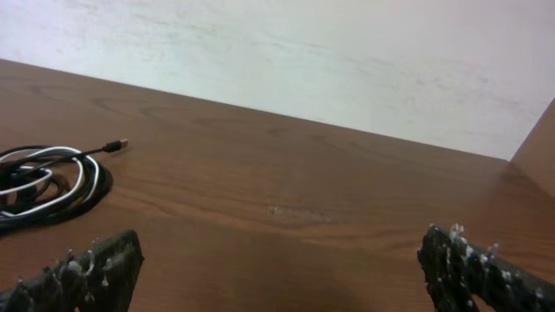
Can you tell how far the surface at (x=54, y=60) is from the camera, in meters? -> 0.591m.
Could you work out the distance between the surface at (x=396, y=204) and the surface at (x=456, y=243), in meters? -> 0.368m.
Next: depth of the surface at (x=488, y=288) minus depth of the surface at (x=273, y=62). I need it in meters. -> -0.504m.
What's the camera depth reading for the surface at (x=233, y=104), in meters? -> 0.619m.
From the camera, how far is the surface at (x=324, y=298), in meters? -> 0.269m.
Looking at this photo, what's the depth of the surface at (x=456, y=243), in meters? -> 0.078m.
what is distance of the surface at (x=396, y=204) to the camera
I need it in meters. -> 0.418m.
